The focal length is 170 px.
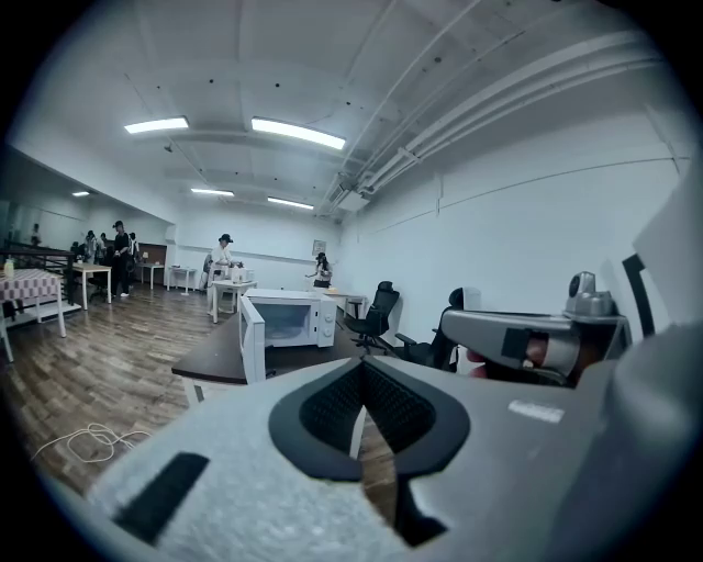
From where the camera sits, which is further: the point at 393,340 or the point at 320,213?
the point at 320,213

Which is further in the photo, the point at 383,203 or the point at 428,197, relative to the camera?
the point at 383,203

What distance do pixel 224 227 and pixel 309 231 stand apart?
275.9cm

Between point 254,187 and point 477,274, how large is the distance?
511.5 centimetres

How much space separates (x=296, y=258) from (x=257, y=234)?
4.832ft

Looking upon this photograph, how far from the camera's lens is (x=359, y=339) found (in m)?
2.47

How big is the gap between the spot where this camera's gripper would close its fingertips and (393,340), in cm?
261.4

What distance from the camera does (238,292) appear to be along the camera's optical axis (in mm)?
2543

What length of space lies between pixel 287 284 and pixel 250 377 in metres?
5.30

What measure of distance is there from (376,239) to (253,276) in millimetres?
2674

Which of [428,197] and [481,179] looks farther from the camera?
[428,197]

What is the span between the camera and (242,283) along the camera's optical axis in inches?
104.04

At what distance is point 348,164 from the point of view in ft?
9.93

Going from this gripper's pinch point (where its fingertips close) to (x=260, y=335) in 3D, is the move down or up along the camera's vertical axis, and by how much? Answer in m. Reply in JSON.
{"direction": "down", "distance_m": 0.087}

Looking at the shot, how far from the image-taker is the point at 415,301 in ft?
7.22

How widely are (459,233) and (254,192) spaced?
210.93 inches

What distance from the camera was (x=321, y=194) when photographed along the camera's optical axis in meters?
4.45

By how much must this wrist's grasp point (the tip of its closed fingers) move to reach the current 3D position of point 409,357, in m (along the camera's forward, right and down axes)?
(1.277, 0.477, 0.662)

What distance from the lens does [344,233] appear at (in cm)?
533.2

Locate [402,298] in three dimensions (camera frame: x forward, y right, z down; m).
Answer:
(2.454, 0.710, 0.293)

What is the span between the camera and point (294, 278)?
5.36 meters

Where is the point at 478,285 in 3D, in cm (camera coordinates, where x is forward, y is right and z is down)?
(142.6, 121.4, 7.1)

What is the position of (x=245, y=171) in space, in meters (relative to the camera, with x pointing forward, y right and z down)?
(3.297, -2.779, -2.706)

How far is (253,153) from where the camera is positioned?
264.6cm

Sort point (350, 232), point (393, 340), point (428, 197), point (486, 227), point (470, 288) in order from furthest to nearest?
point (350, 232)
point (393, 340)
point (428, 197)
point (486, 227)
point (470, 288)

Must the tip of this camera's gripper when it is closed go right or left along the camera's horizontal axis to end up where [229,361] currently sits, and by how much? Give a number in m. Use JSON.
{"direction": "left", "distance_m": 0.516}

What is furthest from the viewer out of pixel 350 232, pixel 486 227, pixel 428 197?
pixel 350 232
